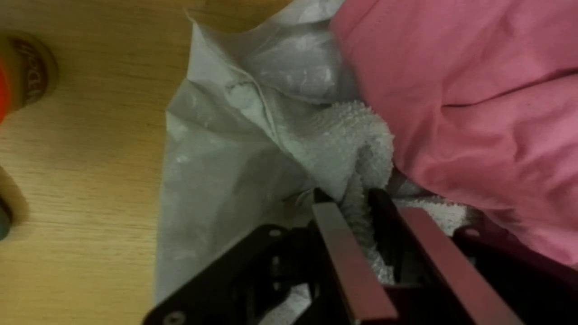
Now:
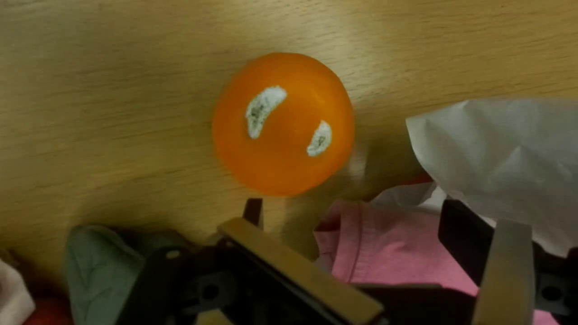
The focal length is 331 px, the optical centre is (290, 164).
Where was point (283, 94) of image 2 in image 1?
out of view
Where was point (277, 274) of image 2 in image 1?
on the gripper
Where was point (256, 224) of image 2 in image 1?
on the gripper
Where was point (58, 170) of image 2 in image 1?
out of view
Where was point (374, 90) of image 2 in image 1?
out of view
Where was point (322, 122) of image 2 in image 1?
out of view
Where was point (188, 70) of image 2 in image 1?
out of view
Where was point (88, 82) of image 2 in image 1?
out of view
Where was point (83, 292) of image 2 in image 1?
out of view
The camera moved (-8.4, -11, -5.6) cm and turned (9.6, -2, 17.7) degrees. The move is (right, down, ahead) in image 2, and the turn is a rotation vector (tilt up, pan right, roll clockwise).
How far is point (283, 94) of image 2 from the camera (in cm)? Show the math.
In image 1: out of view, so can't triangulate
Depth by eye ≈ 15.1 cm
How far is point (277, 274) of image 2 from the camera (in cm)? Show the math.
In image 1: it moves with the camera, so can't triangulate
Depth by eye ≈ 8.9 cm
